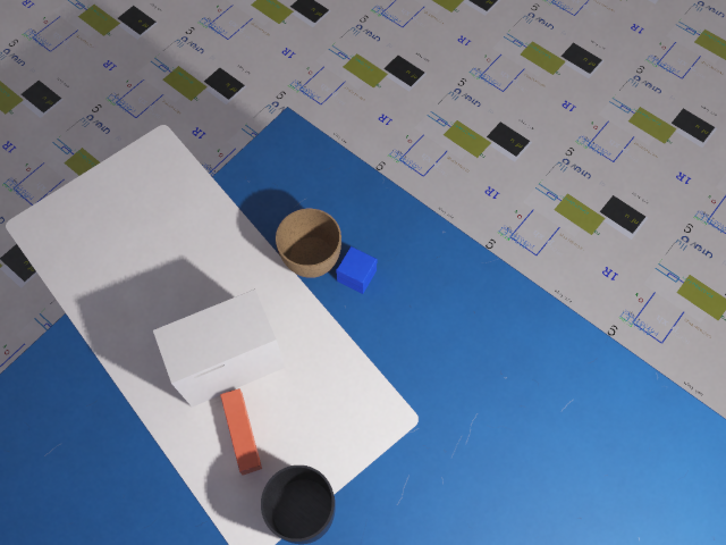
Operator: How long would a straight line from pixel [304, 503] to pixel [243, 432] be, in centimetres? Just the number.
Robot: 9.8
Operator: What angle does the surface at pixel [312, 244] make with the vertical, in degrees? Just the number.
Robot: 90
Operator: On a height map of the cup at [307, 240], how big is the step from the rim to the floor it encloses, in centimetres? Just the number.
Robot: 5.1
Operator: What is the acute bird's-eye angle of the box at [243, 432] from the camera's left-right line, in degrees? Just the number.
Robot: 72
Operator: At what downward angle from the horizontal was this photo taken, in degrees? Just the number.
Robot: 66
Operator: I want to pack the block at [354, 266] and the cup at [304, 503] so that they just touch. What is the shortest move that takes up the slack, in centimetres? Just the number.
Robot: 21.8
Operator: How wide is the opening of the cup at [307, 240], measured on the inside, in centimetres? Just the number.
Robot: 7.0
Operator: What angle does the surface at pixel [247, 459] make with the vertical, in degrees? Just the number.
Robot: 90
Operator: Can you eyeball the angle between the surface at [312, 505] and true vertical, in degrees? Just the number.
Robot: 90
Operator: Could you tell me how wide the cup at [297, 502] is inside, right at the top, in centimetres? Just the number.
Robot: 6.6
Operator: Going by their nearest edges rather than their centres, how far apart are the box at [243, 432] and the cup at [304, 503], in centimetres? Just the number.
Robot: 2.8
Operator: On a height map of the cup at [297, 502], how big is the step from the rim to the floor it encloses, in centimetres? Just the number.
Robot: 6.2
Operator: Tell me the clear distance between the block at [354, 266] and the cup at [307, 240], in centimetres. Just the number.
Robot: 0.6
